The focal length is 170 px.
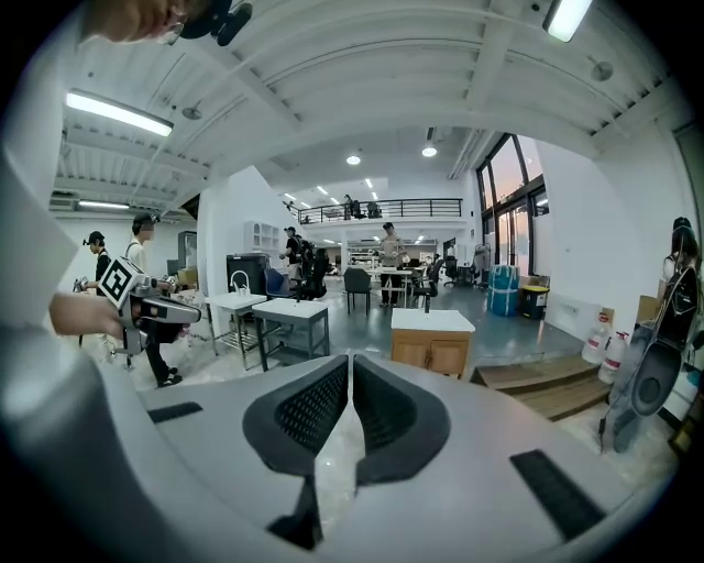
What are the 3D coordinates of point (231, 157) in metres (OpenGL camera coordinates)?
(-1.737, 1.710, -1.744)

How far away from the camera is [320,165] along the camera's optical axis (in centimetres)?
618.0

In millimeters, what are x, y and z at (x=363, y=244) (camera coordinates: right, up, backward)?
(428, 1430, -7081)

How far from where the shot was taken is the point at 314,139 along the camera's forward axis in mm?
1533

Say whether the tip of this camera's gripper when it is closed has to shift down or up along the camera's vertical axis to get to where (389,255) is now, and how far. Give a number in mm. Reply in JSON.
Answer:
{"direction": "up", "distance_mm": 461}

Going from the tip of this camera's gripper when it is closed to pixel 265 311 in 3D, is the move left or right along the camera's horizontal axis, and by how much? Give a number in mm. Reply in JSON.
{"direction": "left", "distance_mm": 825}

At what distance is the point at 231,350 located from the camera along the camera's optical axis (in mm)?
1912

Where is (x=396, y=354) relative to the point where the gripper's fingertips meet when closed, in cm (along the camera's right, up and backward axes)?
(32.7, -52.1, -105.1)

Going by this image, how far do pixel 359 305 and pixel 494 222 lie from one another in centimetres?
472.5

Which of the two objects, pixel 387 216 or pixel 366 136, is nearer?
pixel 366 136

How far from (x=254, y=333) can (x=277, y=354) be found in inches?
25.02

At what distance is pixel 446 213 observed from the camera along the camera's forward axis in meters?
6.08

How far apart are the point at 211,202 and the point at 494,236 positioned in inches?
264.88

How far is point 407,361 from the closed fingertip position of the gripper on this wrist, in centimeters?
124.8

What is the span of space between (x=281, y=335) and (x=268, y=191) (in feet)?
13.66

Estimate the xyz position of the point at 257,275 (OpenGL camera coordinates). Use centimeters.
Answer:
(-144.3, 3.5, -231.4)

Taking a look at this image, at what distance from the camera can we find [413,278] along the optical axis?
107.68 inches

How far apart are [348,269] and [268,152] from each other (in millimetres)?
1978

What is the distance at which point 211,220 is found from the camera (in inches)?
74.85

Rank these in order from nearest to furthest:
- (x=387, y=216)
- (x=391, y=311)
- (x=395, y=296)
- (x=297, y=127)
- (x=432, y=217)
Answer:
1. (x=297, y=127)
2. (x=391, y=311)
3. (x=395, y=296)
4. (x=432, y=217)
5. (x=387, y=216)

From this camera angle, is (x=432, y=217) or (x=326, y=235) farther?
(x=326, y=235)

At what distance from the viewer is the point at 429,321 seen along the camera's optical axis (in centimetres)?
119.8

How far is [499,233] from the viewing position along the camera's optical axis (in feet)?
12.51

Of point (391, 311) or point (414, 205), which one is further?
point (414, 205)

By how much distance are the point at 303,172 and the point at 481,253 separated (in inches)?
301.24

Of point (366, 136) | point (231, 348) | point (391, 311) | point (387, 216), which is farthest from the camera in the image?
point (387, 216)

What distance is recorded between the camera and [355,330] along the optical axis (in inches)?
85.57
